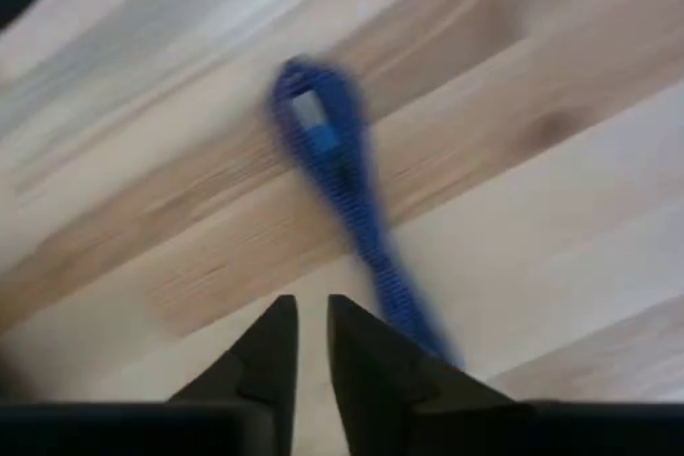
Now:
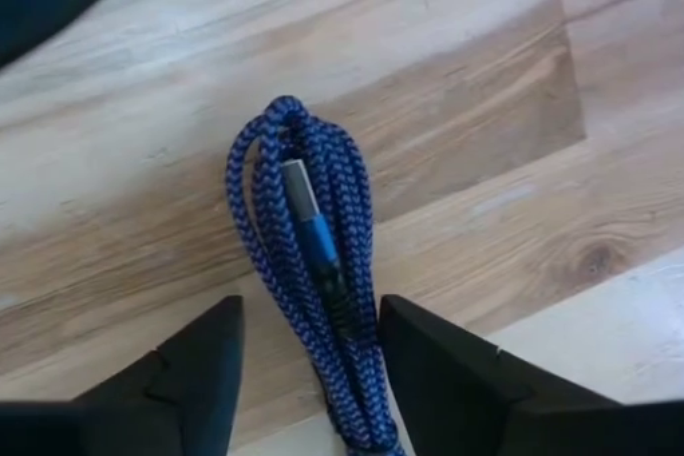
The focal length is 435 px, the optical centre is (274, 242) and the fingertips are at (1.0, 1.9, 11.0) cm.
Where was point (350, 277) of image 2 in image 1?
[347, 156]
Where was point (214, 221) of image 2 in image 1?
[266, 139]
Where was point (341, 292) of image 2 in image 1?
[341, 167]
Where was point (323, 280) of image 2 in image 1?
[329, 161]
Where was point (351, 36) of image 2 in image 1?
[330, 9]
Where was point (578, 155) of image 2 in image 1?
[521, 51]
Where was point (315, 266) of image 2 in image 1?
[323, 154]
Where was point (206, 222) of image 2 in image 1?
[261, 140]
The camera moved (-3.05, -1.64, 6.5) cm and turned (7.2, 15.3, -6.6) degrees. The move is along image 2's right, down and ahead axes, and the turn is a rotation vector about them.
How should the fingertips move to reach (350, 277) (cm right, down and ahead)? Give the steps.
In image 1: (347, 156)
Lens distortion: small
Corrected for the turn = (347, 156) rotated by (-7.2, -15.3, 6.6) degrees = (236, 215)
Shift in x = 236 − 350 = -114 px
Pixels from centre = 236 − 274 = -38 px
Depth = (focal length × move right − pixels from centre × move ahead) / shift = (435 × (-3.05) − (-38) × 6.5) / (-114) = (-1326.75 − (-247)) / (-114) = -1079.75 / (-114) = 9.5 cm
Right of the camera = (x − centre x) × depth / focal length = (350 − 274) × 9.5 / 435 = 1.7 cm
Down from the camera = (y − centre y) × depth / focal length = (277 − 242) × 9.5 / 435 = 0.8 cm
Offset = (right, down, depth) − fingertips = (1.7, 0.8, 9.5) − (1.0, 1.9, 11.0) = (0.7, -1.1, -1.5) cm
Between the fingers? maybe
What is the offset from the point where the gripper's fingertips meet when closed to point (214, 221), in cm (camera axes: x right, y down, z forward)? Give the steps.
In image 1: (266, 139)
Lens distortion: small
Corrected for the turn = (266, 139) rotated by (-7.2, -15.3, 6.6) degrees = (157, 186)
Shift in x = 157 − 214 = -57 px
Pixels from centre = 157 − 274 = -117 px
Depth = (focal length × move right − pixels from centre × move ahead) / shift = (435 × (-3.05) − (-117) × 6.5) / (-57) = (-1326.75 − (-760.5)) / (-57) = -566.25 / (-57) = 9.9 cm
Right of the camera = (x − centre x) × depth / focal length = (214 − 274) × 9.9 / 435 = -1.4 cm
Down from the camera = (y − centre y) × depth / focal length = (221 − 242) × 9.9 / 435 = -0.5 cm
Offset = (right, down, depth) − fingertips = (-1.4, -0.5, 9.9) − (1.0, 1.9, 11.0) = (-2.4, -2.4, -1.1) cm
Between the fingers? no
